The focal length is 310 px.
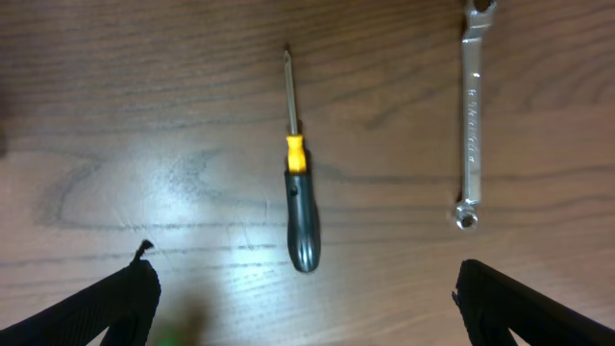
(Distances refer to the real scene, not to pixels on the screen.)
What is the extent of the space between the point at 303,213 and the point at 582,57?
21.4cm

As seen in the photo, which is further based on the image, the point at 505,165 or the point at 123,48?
the point at 505,165

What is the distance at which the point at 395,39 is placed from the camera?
19.2cm

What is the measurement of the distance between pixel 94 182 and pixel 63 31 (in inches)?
3.56

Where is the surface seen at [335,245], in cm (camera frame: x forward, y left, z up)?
(23.7, -2.4, -5.6)

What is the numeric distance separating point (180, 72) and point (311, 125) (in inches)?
3.40

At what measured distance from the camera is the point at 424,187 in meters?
0.23

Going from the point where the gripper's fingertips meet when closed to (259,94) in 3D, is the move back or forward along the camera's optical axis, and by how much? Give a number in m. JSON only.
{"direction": "forward", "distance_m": 0.100}

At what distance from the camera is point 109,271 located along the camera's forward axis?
8.85 inches

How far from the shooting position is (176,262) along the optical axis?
228 millimetres

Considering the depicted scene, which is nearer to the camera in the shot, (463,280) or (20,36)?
(463,280)

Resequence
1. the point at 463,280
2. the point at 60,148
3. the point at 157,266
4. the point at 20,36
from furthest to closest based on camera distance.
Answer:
the point at 157,266 > the point at 60,148 > the point at 20,36 > the point at 463,280

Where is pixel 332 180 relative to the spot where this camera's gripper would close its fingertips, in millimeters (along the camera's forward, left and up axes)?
(124, -20, 29)

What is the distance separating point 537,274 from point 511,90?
6.57 inches

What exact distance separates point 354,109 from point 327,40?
45mm

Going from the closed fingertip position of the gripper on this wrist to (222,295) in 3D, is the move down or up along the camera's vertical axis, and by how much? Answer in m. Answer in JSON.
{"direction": "down", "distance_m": 0.061}

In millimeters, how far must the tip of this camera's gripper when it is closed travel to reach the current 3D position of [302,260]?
123

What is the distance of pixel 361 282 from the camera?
0.25 m

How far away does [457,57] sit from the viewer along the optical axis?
0.20 metres

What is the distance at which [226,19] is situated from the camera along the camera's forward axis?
7.05 inches

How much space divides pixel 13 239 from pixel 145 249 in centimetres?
8.5

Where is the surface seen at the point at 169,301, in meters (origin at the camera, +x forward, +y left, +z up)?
(0.238, 0.104, -0.100)

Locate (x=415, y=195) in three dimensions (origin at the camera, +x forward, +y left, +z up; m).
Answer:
(0.229, -0.082, -0.018)

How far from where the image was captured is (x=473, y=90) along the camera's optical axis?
203mm

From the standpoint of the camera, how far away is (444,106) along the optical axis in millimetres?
209

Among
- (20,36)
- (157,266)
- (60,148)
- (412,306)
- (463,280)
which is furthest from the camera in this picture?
(412,306)

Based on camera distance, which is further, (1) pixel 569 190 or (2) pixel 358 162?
(1) pixel 569 190
